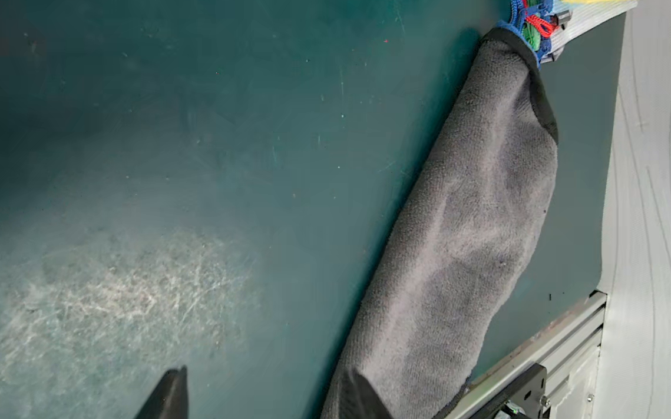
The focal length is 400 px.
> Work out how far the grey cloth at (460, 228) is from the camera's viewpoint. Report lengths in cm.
~30 cm
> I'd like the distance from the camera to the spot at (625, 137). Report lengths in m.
~0.57 m
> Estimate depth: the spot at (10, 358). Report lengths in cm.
~13 cm
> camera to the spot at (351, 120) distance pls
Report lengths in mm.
~228 mm
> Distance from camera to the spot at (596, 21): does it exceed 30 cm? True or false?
true
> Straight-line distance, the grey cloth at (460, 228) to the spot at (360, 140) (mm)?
~112 mm
